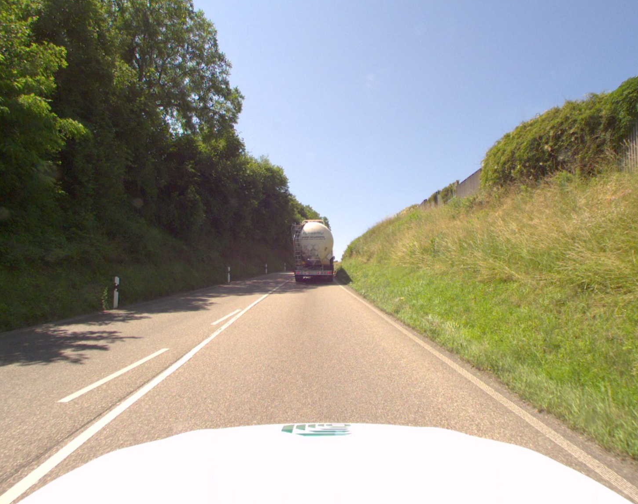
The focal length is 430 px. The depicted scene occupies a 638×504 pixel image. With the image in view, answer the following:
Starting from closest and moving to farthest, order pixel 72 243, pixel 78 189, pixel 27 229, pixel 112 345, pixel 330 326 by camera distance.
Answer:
pixel 112 345
pixel 330 326
pixel 27 229
pixel 72 243
pixel 78 189

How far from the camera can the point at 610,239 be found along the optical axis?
26.9ft

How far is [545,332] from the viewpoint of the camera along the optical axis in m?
7.25

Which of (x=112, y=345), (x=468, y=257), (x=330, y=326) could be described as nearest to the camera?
(x=112, y=345)

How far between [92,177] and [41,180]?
450 cm

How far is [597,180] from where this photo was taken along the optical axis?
14.7 metres

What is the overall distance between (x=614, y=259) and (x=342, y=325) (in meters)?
5.66

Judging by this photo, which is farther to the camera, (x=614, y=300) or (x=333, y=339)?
(x=333, y=339)

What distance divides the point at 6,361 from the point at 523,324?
871 cm

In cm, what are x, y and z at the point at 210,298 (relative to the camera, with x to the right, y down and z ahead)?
(-449, 187, 1734)

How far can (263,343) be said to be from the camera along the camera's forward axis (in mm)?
8012

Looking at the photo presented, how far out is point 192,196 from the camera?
2739 cm

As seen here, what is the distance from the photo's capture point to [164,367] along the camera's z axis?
6.17 meters

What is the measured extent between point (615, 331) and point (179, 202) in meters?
26.0

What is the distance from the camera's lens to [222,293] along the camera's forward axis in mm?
19417

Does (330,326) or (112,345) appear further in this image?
(330,326)

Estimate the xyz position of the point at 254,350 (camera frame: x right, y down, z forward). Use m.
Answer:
(-1.16, 1.72, 7.51)

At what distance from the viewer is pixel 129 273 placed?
1768 cm

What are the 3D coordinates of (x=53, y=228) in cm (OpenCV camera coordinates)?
(-991, -87, 1572)

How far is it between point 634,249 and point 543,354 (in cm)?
231

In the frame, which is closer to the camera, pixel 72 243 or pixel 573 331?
pixel 573 331

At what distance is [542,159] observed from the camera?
18.2m

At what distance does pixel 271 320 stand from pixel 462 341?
5.28 metres
